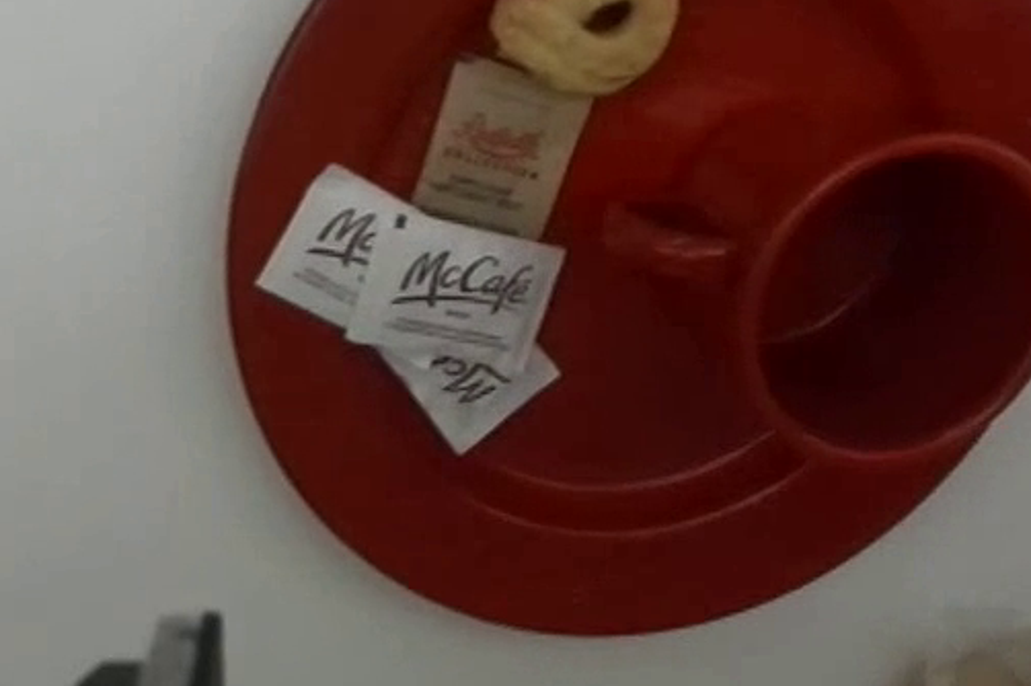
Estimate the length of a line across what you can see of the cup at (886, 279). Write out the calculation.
Actual span ~ 11.4 cm
Edge pixels: (741, 125), (1005, 405)
Apparent span = sqrt((1005 - 741)**2 + (405 - 125)**2) = 385 px
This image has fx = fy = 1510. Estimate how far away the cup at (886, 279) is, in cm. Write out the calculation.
Depth = focal length * actual span / apparent span = 1510 * 11.4 / 385 = 44.7 cm
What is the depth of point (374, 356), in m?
0.47
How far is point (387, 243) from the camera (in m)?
0.45
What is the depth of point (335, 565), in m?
0.51
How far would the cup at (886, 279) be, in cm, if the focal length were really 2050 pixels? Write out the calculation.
Depth = focal length * actual span / apparent span = 2050 * 11.4 / 385 = 60.7 cm
